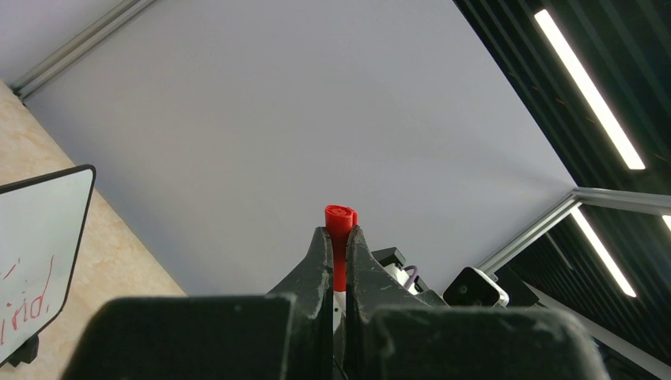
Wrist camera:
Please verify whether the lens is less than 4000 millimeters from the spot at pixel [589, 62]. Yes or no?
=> Yes
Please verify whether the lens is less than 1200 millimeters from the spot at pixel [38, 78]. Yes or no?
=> Yes
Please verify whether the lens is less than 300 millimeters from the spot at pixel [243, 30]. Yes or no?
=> No
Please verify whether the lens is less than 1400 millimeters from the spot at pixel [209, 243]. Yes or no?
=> Yes
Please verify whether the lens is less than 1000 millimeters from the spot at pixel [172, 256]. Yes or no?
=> Yes
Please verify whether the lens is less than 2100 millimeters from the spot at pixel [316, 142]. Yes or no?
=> Yes
